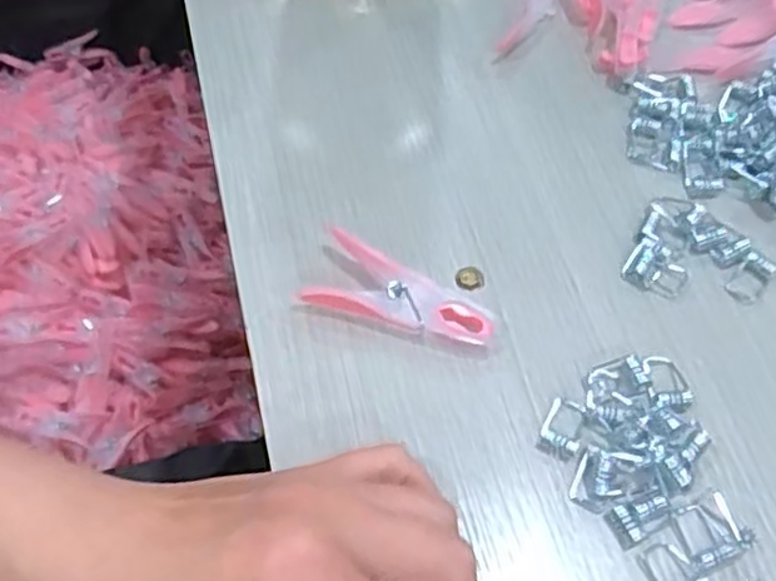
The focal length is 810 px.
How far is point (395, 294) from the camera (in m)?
0.318
